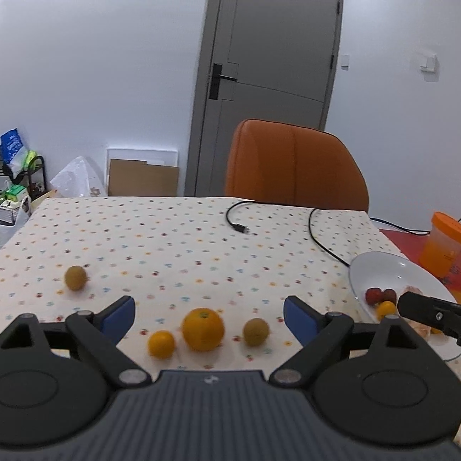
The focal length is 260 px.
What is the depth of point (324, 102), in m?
1.49
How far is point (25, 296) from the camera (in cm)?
23.7
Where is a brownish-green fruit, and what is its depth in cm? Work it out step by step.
Position in the image: (255, 332)
Endpoints: (242, 332), (270, 332)
Span in the image = 270 - 242 = 28 px
Physical span ~ 2.6 cm
Depth = focal length * physical span / span in the image = 260 * 2.6 / 28 = 24.1 cm
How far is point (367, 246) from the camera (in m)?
0.44
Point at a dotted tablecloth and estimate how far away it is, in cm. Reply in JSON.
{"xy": [178, 241], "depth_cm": 37.3}
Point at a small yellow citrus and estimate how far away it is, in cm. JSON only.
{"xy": [161, 343], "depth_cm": 20.7}
